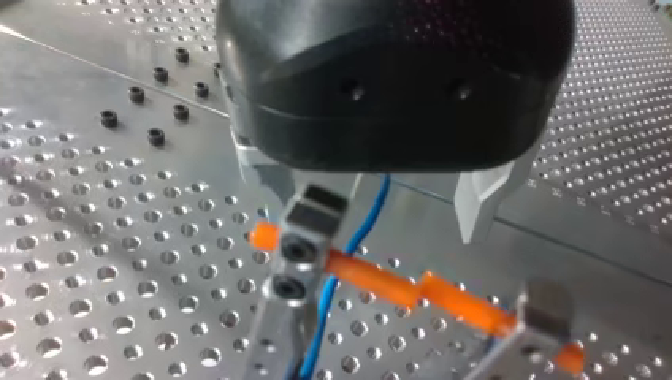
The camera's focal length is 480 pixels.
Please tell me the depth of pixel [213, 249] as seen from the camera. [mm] 250 millimetres
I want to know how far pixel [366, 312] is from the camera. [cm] 24.8 centimetres
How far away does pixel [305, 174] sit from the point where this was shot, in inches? 12.0 inches
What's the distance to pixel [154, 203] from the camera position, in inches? 10.3 inches
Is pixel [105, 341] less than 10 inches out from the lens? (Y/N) Y
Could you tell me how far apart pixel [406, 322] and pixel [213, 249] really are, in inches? 4.2 inches
